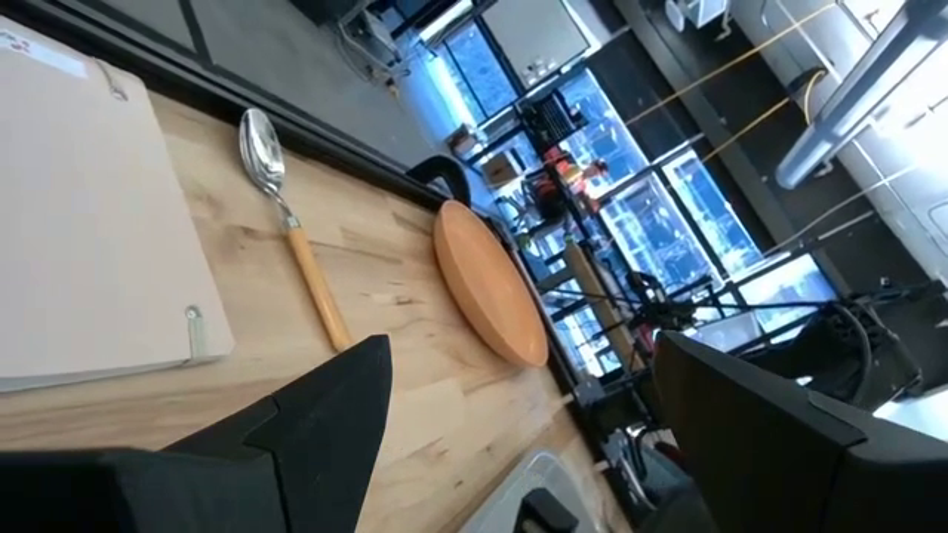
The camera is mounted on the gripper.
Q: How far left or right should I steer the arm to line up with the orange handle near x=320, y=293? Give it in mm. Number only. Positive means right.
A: -122
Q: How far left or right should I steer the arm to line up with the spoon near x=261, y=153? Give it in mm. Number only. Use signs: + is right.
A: -167
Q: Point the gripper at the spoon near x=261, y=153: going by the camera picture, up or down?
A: up
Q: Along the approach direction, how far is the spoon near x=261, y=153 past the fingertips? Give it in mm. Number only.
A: 254
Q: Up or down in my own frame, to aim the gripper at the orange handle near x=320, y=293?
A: down
